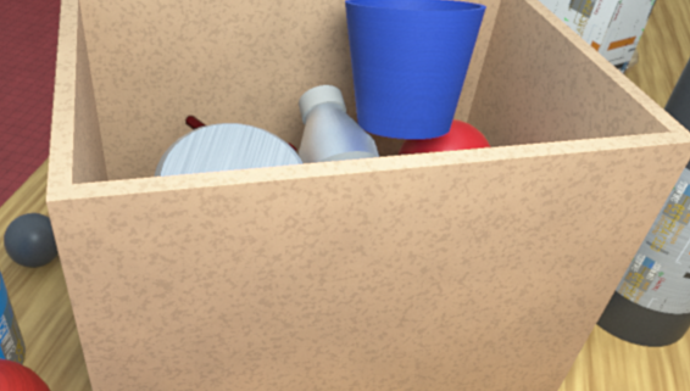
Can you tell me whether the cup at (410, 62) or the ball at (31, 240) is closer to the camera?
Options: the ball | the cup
the cup
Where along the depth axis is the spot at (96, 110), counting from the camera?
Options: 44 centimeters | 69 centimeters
44 centimeters
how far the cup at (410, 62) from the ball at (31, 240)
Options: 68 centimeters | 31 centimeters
31 centimeters
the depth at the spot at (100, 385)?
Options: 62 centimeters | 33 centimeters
33 centimeters
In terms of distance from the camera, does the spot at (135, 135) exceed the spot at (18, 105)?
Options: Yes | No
No
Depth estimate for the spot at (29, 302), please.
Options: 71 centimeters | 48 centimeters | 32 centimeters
48 centimeters
